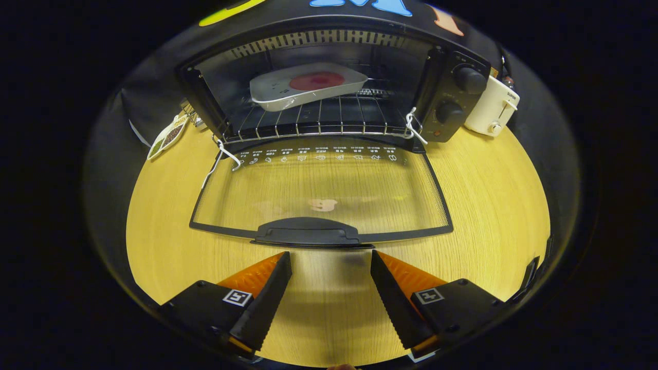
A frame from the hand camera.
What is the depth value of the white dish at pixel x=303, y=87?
17.6 centimeters
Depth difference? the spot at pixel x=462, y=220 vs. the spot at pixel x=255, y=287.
8.8 centimeters
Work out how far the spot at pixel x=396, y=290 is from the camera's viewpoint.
8.2 centimeters
